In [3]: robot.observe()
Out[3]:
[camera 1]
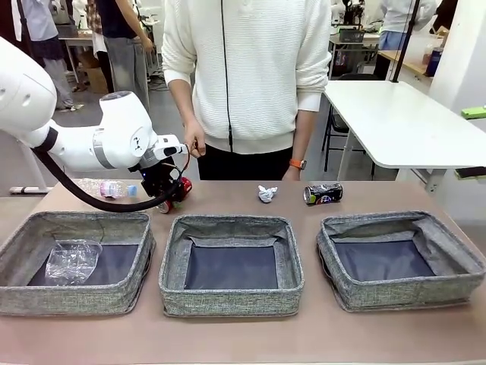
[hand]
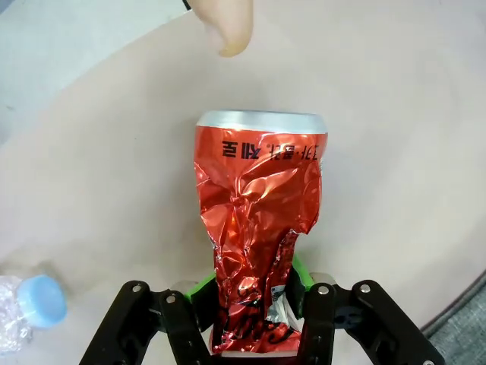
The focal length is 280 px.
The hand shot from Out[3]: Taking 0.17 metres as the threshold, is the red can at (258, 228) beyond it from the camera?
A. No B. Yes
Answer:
A.
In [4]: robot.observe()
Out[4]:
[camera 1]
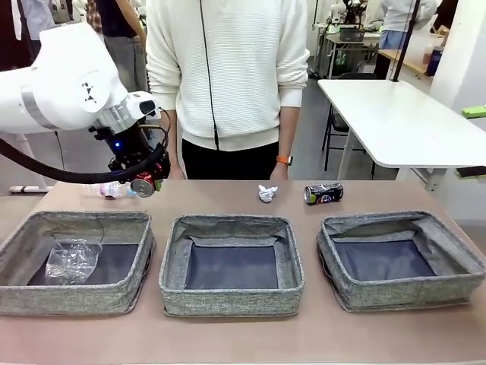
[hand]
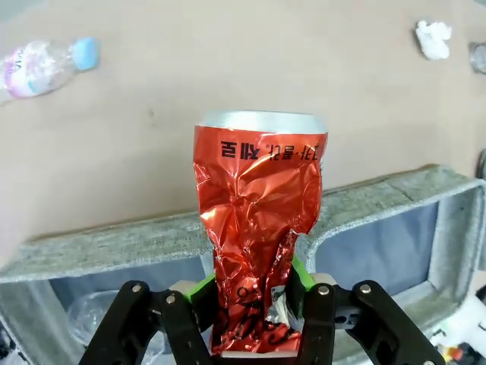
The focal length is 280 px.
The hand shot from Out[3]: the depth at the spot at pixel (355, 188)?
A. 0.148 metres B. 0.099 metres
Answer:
A.
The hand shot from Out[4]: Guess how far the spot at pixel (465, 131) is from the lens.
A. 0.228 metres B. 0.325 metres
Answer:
B.
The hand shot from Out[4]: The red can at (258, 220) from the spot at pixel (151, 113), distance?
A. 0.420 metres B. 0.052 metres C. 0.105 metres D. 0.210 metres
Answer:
D.
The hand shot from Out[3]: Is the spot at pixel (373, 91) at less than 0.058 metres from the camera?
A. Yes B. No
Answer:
B.
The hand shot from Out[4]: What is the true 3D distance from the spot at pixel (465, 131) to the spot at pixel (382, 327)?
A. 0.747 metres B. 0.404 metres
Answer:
B.
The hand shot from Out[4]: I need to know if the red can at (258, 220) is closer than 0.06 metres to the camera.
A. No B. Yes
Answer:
A.
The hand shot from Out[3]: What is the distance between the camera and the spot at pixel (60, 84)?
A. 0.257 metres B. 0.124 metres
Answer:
B.
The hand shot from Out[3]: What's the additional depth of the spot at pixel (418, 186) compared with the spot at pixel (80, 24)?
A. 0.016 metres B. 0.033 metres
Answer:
B.
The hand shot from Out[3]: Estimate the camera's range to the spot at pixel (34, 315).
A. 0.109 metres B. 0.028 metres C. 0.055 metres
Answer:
A.
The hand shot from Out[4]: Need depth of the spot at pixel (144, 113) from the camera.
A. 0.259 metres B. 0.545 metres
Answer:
A.
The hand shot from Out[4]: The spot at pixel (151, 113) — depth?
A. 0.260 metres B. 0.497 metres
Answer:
A.
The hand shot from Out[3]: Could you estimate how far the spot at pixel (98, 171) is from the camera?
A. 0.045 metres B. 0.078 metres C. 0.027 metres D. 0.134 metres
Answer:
D.
